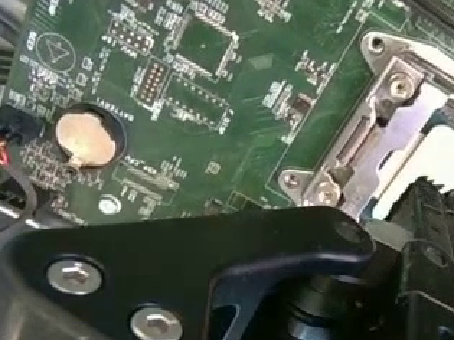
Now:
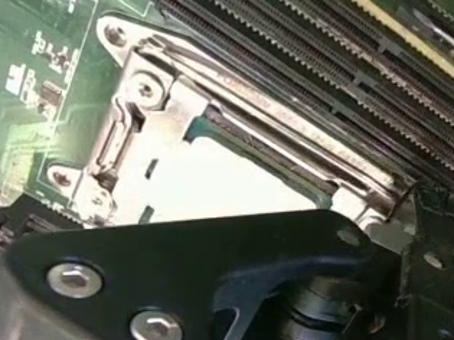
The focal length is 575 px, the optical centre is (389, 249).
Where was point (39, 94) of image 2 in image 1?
[291, 105]
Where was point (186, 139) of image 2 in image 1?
[423, 129]
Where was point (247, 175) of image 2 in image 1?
out of view
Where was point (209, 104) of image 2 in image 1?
[448, 98]
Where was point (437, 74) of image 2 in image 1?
out of view
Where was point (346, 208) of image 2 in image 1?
out of view
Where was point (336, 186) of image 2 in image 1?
out of view
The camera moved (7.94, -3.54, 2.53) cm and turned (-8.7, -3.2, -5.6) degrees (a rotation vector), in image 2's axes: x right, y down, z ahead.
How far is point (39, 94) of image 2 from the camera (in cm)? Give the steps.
Match in image 1: (291, 105)
Lens distortion: too large to triangulate
Estimated depth ≈ 15.4 cm
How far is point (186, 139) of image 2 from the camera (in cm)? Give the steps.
Match in image 1: (423, 129)
Lens distortion: small
Corrected for the turn = (423, 129) rotated by (8.7, 3.2, 5.6) degrees = (474, 39)
Parallax in x = 474 − 186 = 288 px
Pixels from centre = 474 − 389 = 85 px
Depth = (focal length × move right − pixels from centre × move ahead) / parallax = (575 × 7.94 − 85 × 2.53) / 288 = (4565.5 − 215.05) / 288 = 4350.45 / 288 = 15.1 cm
